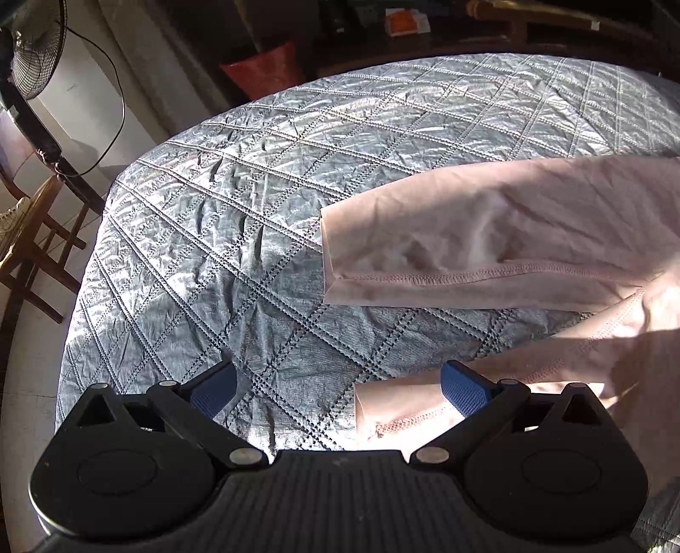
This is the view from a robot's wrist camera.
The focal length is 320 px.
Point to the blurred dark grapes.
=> not in the image
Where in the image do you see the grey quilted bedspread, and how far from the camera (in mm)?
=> (264, 238), 251mm
